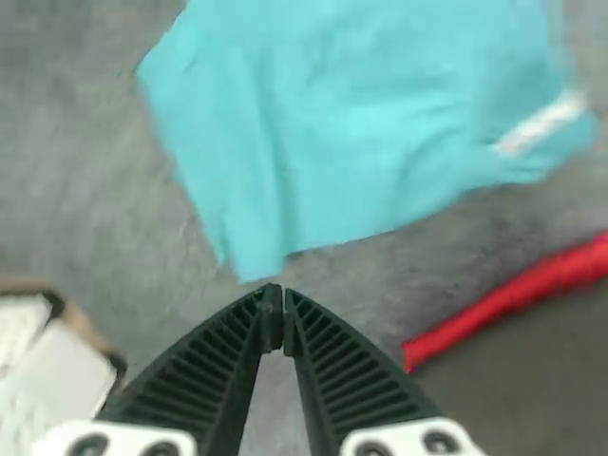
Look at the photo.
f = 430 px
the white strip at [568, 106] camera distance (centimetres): 23.6
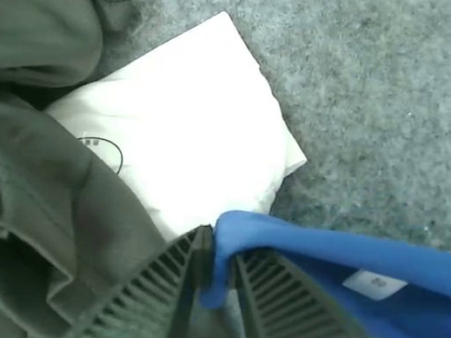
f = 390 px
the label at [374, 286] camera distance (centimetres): 12.9
